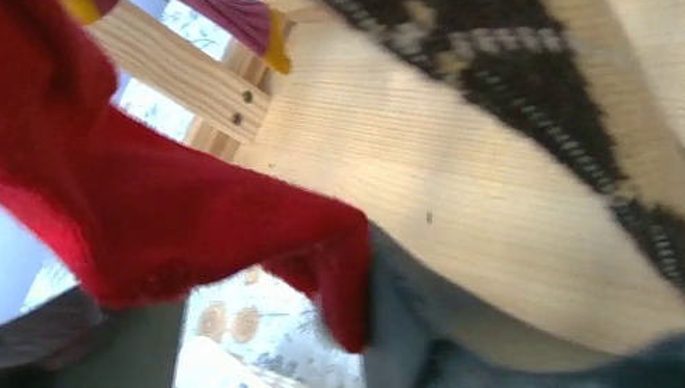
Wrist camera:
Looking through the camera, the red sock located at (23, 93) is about 8 centimeters away.
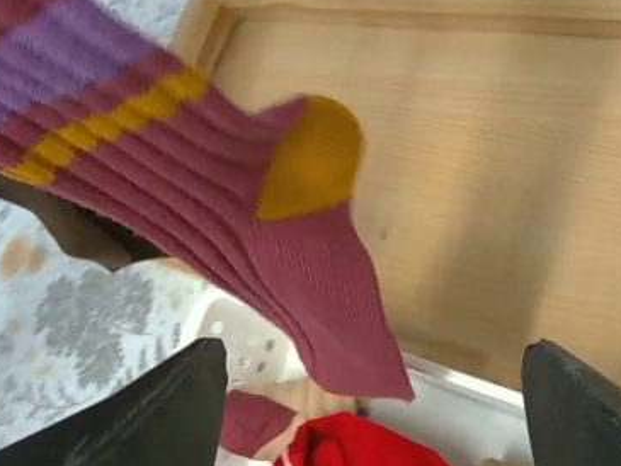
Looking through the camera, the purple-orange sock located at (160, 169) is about 21 centimeters away.
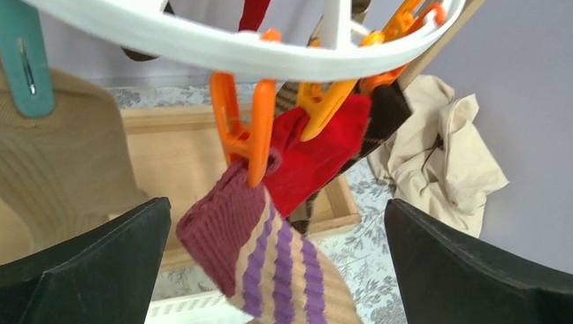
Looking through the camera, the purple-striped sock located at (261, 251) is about 22 centimeters away.
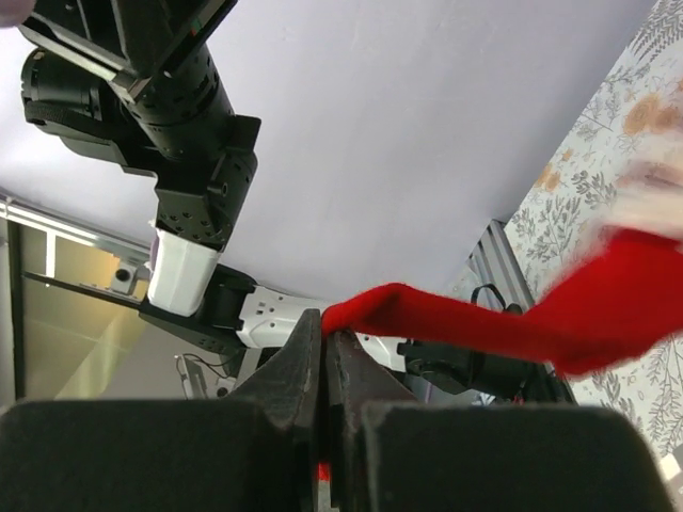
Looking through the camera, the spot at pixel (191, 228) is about 36 centimeters away.
